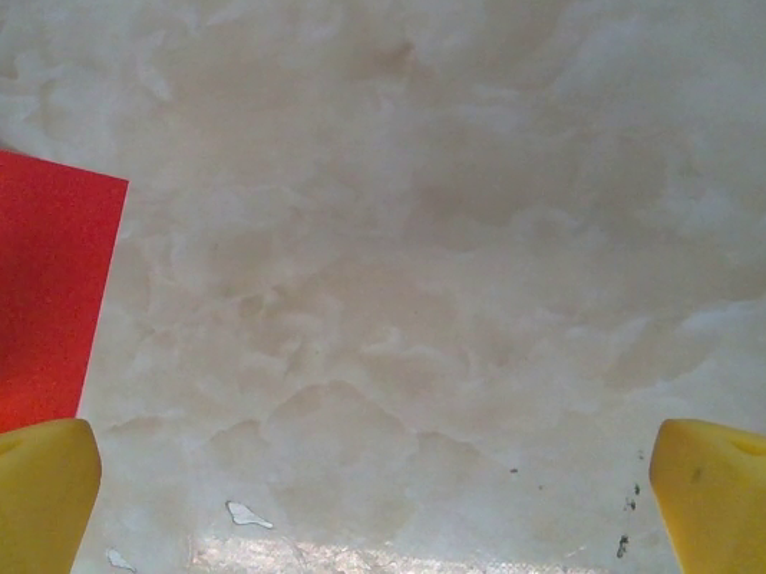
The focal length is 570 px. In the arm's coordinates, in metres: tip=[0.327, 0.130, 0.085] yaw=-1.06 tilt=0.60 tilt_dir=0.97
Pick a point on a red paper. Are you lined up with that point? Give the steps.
Red paper: pixel (15, 230)
Where the gripper would land if it went straight down: (450, 373)
Offset right in the image ≈ -0.163 m
Offset up in the image ≈ 0.047 m
Image right, in the arm's axes = (cos(yaw), sin(yaw)) = (cos(-1.06), sin(-1.06)) = (0.489, -0.872)
Image up, in the arm's axes = (-sin(yaw), cos(yaw)) = (0.872, 0.489)
Move = offset right × image right + offset up × image up = -0.163 × (0.489, -0.872) + 0.047 × (0.872, 0.489) = (-0.039, 0.165) m
New position = tip + move = (0.327, 0.130) + (-0.039, 0.165) = (0.288, 0.295) m
Length of the move = √((-0.039)² + 0.165²) = 0.170 m
Lined up (within 0.02 m)? 0.170 ≥ 0.02, so no
